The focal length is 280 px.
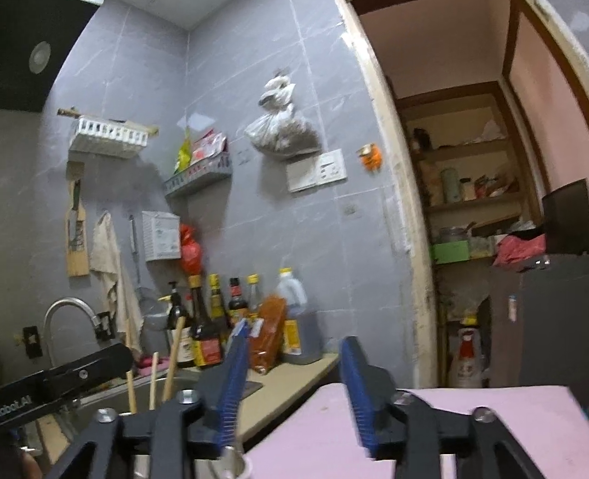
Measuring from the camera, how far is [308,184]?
780 mm

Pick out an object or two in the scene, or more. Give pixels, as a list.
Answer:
- pink mat (545, 433)

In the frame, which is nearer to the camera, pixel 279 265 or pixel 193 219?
pixel 279 265

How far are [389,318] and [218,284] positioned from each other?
1.780ft

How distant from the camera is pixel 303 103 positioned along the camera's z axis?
0.802m

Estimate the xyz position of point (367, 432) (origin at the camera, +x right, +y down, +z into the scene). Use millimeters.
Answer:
(22, 55, 66)

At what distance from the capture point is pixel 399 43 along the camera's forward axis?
1560 mm

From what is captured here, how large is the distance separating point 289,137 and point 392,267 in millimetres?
431

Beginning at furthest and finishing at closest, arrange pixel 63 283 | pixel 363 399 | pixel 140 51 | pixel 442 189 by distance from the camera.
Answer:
pixel 442 189 → pixel 140 51 → pixel 63 283 → pixel 363 399

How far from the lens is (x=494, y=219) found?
1.559 metres

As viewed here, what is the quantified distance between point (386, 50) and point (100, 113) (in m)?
1.866

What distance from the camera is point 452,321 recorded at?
161.1cm

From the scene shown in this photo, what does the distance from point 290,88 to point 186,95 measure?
63.3 cm

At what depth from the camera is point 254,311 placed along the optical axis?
2.715ft

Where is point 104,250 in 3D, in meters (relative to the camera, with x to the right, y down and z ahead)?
(-0.546, 0.018, 0.682)

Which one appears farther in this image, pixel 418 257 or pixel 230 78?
pixel 230 78

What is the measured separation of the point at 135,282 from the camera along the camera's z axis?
78.7cm

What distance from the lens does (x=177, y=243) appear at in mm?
886
